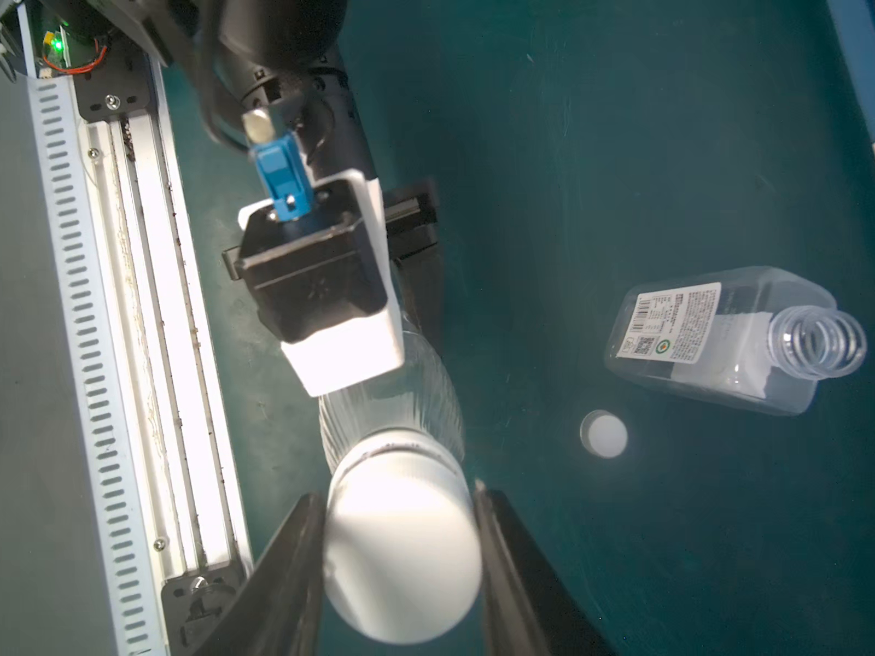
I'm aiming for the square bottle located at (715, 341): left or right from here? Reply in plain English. Aligning the TCP with the square bottle located at (715, 341) requires a shift to the right.
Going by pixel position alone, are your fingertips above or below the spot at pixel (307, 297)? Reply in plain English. The fingertips appear below the spot at pixel (307, 297) in the photo.
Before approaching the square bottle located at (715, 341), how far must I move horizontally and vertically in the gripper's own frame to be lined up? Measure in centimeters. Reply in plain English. In the gripper's frame, pointing the fingers straight at the square bottle located at (715, 341) calls for a shift of 21.8 centimeters right and 4.5 centimeters down.
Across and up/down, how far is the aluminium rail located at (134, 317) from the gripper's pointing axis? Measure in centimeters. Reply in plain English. To center the aluminium rail located at (134, 317) on the tool axis, the gripper moves 25.3 centimeters left and 8.0 centimeters down.
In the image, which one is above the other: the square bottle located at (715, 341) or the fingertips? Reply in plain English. In the image, the square bottle located at (715, 341) is above the fingertips.
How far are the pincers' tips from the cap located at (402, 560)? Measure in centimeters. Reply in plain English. Distance from the fingertips to the cap located at (402, 560): 1.0 centimeters.
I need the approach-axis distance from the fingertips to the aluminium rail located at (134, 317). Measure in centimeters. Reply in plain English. Measured along the approach axis, the fingertips are short of the aluminium rail located at (134, 317) by 25.0 centimeters.
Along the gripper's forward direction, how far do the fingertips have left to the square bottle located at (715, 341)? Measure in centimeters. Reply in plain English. Ignoring sideways offset, the square bottle located at (715, 341) is ahead of the fingertips along the approach axis by 15.6 centimeters.
